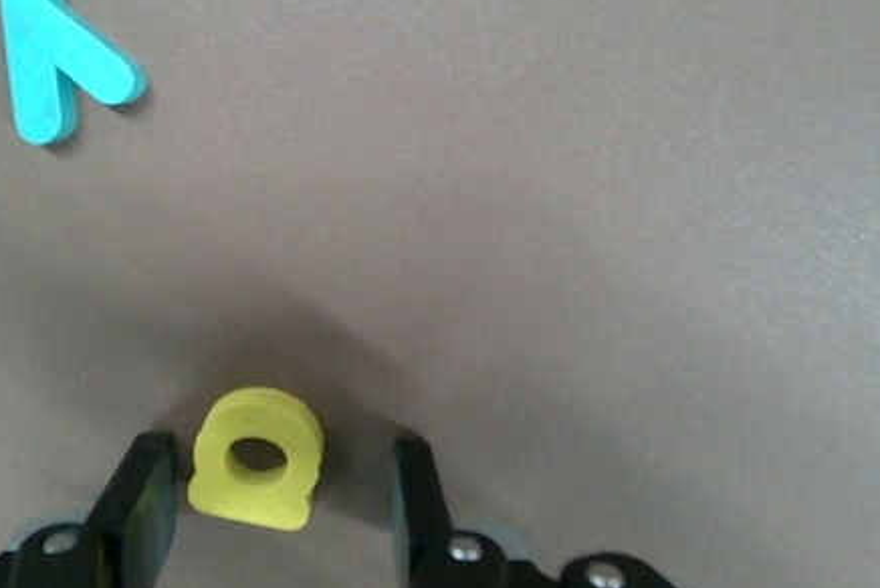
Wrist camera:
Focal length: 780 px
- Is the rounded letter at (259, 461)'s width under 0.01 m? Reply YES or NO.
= NO
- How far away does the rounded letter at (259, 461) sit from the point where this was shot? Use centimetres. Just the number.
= 15.5
